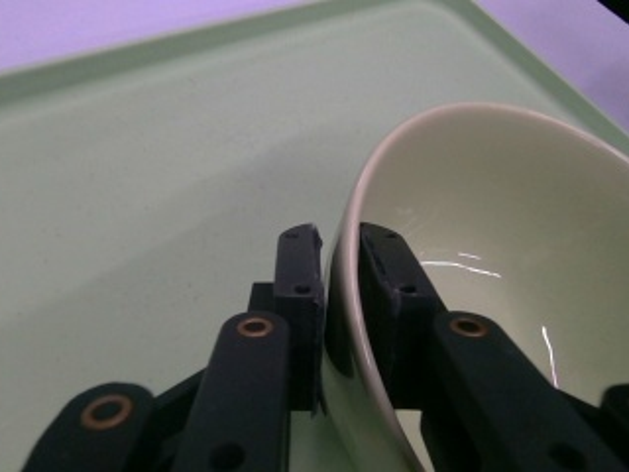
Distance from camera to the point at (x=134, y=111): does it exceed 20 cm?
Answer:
no
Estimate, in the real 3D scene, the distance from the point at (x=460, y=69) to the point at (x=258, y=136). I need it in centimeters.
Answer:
14.5 cm
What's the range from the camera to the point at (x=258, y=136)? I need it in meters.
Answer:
0.173 m
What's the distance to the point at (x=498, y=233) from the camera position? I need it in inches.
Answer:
5.8 in
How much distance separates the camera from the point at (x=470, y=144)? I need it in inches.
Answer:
4.6 in
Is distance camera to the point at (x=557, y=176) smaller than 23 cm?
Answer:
yes
